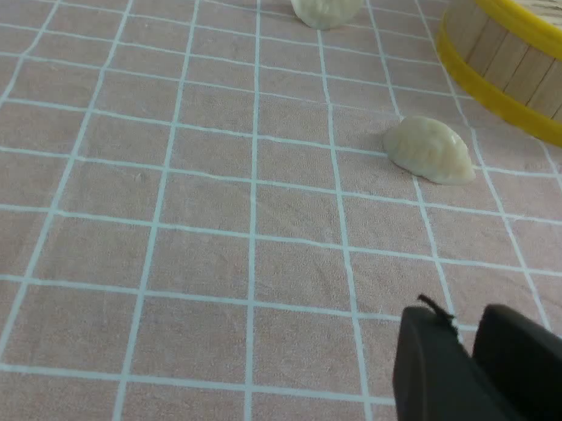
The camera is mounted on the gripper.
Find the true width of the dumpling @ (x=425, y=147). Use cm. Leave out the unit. 3.4
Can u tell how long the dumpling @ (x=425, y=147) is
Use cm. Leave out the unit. 5.5
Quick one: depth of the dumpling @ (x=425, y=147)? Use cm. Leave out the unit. 32.2
